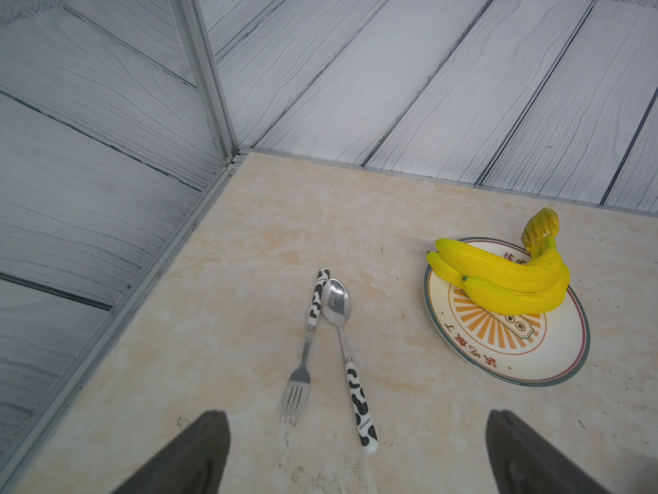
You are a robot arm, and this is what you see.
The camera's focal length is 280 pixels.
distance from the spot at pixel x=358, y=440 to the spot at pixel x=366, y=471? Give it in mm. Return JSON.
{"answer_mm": 24}
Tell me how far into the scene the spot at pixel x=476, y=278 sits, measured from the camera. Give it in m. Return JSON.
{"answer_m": 0.307}
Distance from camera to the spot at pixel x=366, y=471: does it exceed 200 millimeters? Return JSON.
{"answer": true}
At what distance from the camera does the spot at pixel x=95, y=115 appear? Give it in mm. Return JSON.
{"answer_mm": 353}
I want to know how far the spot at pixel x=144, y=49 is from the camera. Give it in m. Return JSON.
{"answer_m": 0.400}
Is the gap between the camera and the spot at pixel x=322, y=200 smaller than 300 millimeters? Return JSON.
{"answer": false}
